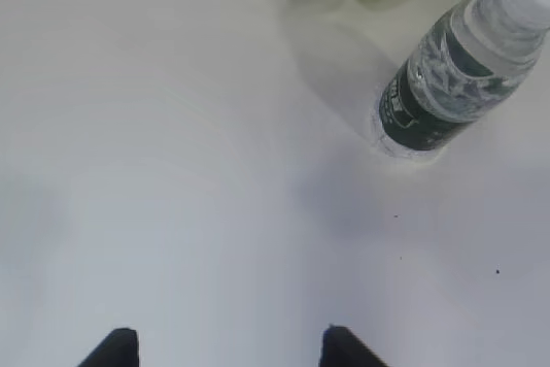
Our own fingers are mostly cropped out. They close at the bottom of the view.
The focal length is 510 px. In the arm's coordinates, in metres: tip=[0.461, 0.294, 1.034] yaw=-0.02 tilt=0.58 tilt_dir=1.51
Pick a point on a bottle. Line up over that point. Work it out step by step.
Bottle: pixel (478, 54)
Where the gripper would land: (214, 348)
Offset right in the image: about 0.134 m
Offset up in the image: about 0.154 m
Image right, in the arm's axes = (cos(yaw), sin(yaw)) = (cos(-0.02), sin(-0.02)) = (1.000, -0.020)
Image up, in the arm's axes = (-sin(yaw), cos(yaw)) = (0.020, 1.000)
Move = offset right * image right + offset up * image up = 0.134 * (1.000, -0.020) + 0.154 * (0.020, 1.000) = (0.137, 0.151) m
New position = tip + move = (0.461, 0.294) + (0.137, 0.151) = (0.598, 0.445) m
Distance to move = sqrt(0.137^2 + 0.151^2) = 0.204 m
Lined up to begin with (within 0.02 m)? 0.204 >= 0.02, so no
